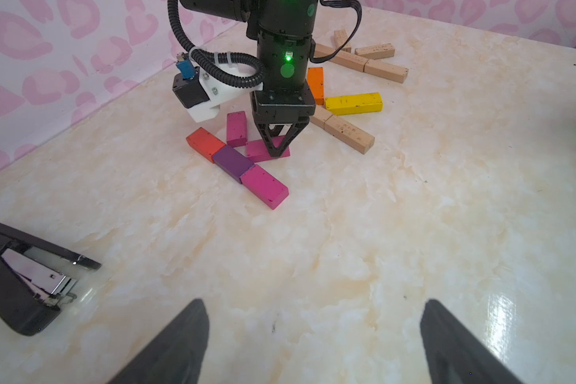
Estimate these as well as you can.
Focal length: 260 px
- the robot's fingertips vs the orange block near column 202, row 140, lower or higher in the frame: lower
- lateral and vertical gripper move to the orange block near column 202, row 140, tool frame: 16 centimetres left, 6 centimetres down
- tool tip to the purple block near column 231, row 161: 30 centimetres
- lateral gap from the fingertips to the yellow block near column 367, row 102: 9 centimetres right
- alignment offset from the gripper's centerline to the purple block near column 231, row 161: 11 centimetres left, 8 centimetres down
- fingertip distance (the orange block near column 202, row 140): 35 centimetres
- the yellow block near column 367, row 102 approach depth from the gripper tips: 36 centimetres
